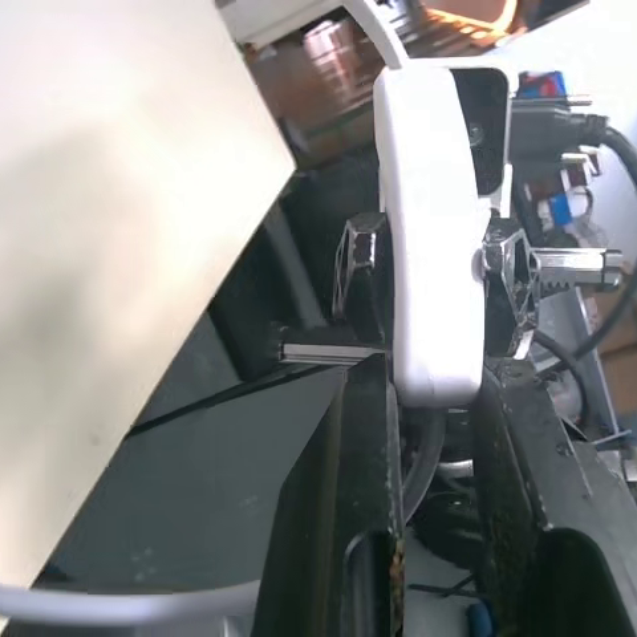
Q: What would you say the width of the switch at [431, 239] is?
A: About 1.6 centimetres.
